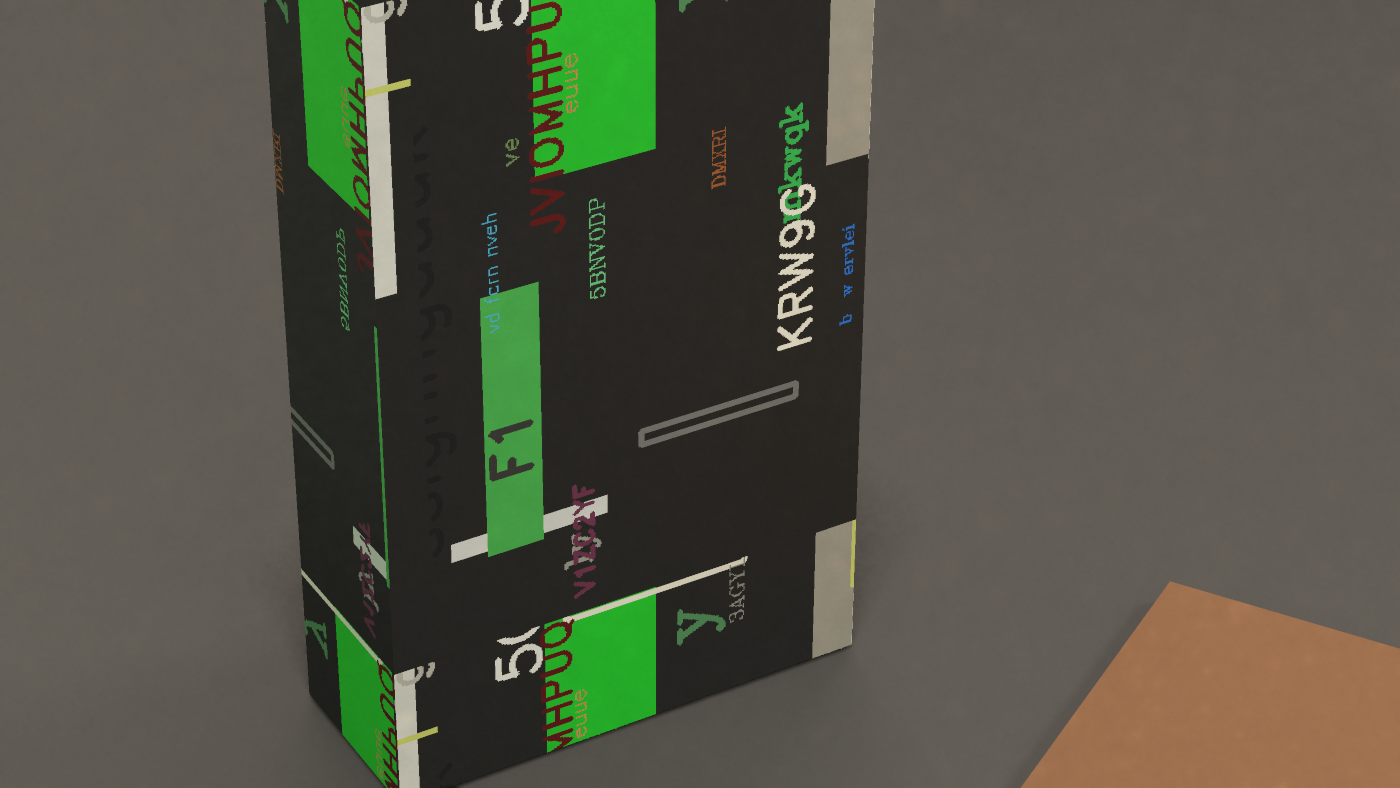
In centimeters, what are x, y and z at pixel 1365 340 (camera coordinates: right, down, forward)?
(14.2, -1.1, 76.0)

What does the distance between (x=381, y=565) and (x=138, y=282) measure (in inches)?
7.77

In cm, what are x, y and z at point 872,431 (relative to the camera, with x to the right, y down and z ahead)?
(3.5, 0.8, 72.8)

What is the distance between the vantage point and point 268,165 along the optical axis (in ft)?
2.70

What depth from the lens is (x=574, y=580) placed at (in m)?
0.62

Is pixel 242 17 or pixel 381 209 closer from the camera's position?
pixel 381 209

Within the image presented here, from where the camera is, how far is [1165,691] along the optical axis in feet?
2.13

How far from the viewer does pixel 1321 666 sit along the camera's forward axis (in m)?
0.66

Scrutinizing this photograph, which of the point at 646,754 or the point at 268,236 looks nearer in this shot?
the point at 646,754

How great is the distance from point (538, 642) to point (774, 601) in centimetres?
4.9

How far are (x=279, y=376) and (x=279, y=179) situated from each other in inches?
6.18

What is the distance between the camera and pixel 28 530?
2.285 feet

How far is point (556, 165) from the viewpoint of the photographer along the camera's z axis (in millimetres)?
576

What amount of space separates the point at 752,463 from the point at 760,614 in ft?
0.11

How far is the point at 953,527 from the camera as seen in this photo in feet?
2.29

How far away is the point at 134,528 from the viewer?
2.288ft

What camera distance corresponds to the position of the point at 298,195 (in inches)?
23.09

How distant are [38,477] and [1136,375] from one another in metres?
0.23

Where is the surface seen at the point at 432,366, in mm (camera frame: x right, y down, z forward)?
(-44, -4, 582)

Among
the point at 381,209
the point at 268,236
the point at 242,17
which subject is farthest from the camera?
the point at 242,17

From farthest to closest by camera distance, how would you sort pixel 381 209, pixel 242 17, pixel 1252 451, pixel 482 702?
pixel 242 17 > pixel 1252 451 > pixel 482 702 > pixel 381 209

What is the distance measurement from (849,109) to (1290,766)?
14.1 cm
